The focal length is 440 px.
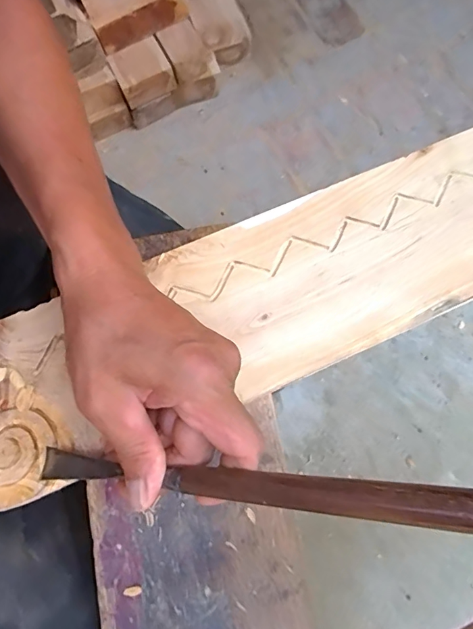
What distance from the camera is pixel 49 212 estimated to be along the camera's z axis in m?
0.258

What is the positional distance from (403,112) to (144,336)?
3.294 ft

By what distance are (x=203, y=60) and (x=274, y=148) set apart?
236 mm

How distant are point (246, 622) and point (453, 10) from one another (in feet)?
4.311

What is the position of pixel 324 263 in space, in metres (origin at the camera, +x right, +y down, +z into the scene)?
(0.061, -0.036, 0.310)

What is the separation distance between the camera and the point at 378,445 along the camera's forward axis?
2.834 ft

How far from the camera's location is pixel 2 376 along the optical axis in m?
0.296

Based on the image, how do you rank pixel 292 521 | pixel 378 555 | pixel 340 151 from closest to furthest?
pixel 292 521 < pixel 378 555 < pixel 340 151

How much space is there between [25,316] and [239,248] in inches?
6.12

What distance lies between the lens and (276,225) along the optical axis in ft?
1.056

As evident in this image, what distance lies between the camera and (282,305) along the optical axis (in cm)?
30.4

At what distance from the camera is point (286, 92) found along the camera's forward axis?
102.8 centimetres

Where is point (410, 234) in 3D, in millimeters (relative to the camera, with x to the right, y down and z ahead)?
(124, -57, 315)

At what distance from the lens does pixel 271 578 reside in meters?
0.320

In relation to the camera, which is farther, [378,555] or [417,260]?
[378,555]

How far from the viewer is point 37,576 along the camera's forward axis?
33.5 cm

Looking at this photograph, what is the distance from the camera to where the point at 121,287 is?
0.792 feet

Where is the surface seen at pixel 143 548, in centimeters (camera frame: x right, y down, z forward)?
(-6.7, 16.9, 32.4)

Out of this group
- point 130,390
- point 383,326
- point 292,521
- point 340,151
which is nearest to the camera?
point 130,390

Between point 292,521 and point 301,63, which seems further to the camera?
point 301,63

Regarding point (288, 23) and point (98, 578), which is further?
point (288, 23)

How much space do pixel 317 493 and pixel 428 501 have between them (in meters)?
0.048

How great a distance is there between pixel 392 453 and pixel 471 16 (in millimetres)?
1034
